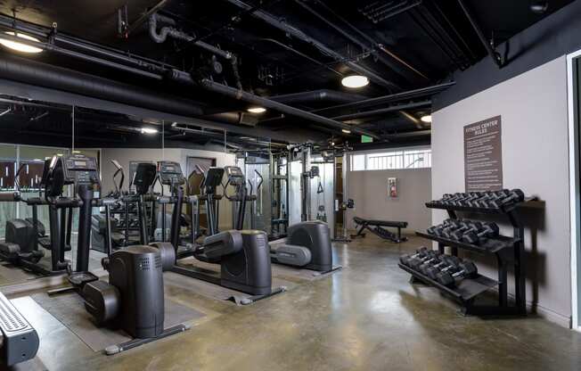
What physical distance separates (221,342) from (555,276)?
3.20m

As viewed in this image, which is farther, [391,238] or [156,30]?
[391,238]

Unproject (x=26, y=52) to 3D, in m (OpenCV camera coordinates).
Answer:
(-3.06, -1.54, 3.72)

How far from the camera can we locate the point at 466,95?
14.6 feet

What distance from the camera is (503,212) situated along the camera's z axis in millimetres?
3066

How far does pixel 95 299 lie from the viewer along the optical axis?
289 centimetres

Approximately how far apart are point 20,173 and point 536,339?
21.1ft

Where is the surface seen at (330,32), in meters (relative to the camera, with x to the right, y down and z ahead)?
(0.46, -1.79, 3.75)

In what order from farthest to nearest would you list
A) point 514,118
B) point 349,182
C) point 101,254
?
point 349,182, point 101,254, point 514,118

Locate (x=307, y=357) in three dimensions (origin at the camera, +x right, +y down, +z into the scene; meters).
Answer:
(0.13, 1.31, 2.46)

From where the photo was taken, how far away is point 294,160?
7.96 meters

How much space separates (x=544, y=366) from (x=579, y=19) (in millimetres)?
2918

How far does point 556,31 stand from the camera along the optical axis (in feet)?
10.1

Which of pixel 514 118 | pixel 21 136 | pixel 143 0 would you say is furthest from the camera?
pixel 21 136

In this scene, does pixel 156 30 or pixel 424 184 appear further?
pixel 424 184

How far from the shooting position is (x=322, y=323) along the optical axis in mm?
3088

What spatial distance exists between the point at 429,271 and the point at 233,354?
2442 mm

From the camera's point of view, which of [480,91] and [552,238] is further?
[480,91]

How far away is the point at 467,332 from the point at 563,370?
2.34 ft

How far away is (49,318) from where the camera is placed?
10.3ft

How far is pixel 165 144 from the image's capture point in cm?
595

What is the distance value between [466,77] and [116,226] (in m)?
6.89

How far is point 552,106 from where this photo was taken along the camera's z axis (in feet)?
10.1
